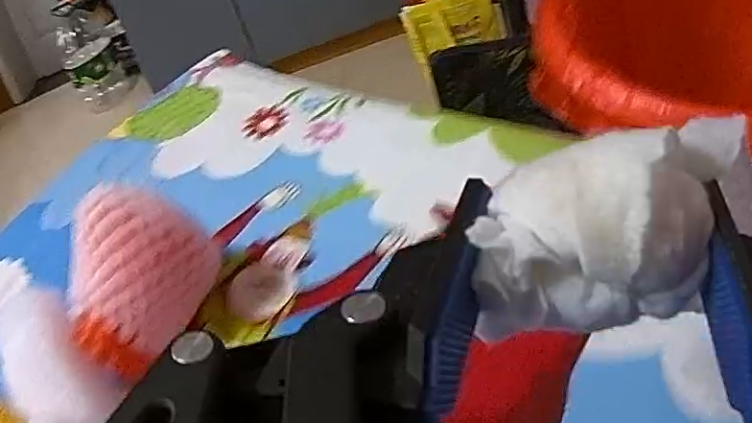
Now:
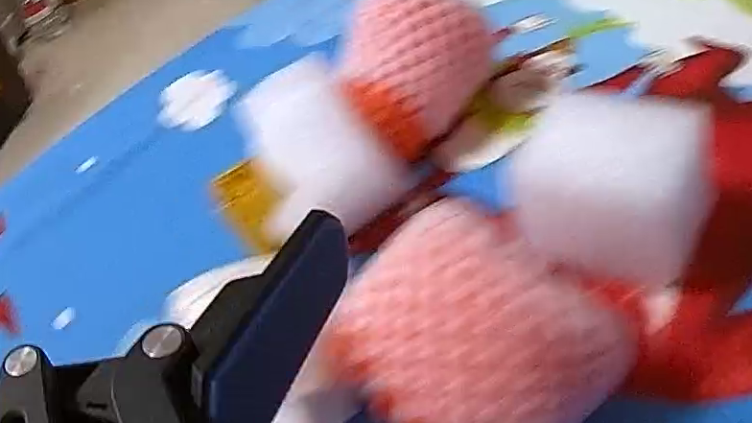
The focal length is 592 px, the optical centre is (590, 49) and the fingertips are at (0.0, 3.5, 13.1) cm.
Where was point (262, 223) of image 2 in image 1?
out of view
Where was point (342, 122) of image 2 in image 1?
[62, 358]
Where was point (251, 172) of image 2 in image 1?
out of view
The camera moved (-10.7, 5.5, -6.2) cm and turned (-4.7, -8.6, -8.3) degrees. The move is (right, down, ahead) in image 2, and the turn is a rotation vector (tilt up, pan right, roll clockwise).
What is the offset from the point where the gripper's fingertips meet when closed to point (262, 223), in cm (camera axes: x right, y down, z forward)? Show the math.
In image 1: out of view, so can't triangulate
Depth by eye ≈ 21.2 cm
Right of the camera ≈ -13.7 cm
Down from the camera ≈ 7.2 cm
Offset = (right, down, depth) - fingertips = (-13.7, 7.2, 21.2) - (0.0, 3.5, 13.1) = (-13.7, 3.7, 8.1) cm
Is that point where the fingertips would close? no
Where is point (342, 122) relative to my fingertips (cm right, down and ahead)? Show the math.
In image 1: (62, 358)
Lens distortion: too large to triangulate
Depth by eye ≈ 24.6 cm
Right of the camera ≈ -11.0 cm
Down from the camera ≈ 3.2 cm
Offset = (right, down, depth) - fingertips = (-11.0, 3.2, 24.6) - (0.0, 3.5, 13.1) = (-11.0, -0.3, 11.5) cm
Is that point where the fingertips would close? no
